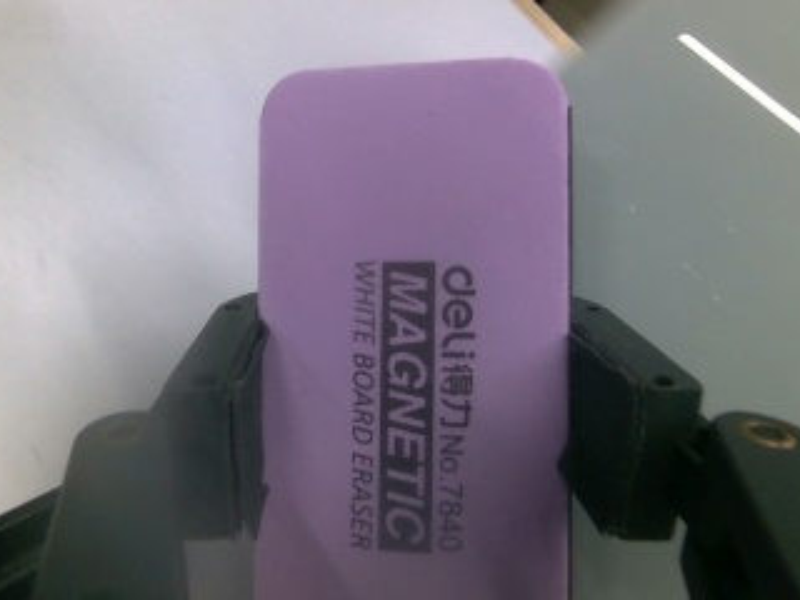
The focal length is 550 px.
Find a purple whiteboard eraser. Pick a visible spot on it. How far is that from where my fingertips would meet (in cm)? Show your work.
Where the fingertips would meet: pixel (399, 331), depth ≈ 11.2 cm
Purple whiteboard eraser: pixel (413, 281), depth ≈ 7.8 cm
Ahead = object depth − fingertip depth = 7.8 − 11.2 = -3.4 cm
Right of the fingertips ≈ -0.1 cm
Down from the fingertips ≈ -0.9 cm
Distance = √(ahead² + right² + down²) = √((-3.4)² + (-0.1)² + (-0.9)²) = 3.5 cm
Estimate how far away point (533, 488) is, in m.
0.07
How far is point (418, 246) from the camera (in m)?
0.08
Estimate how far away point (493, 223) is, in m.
0.08
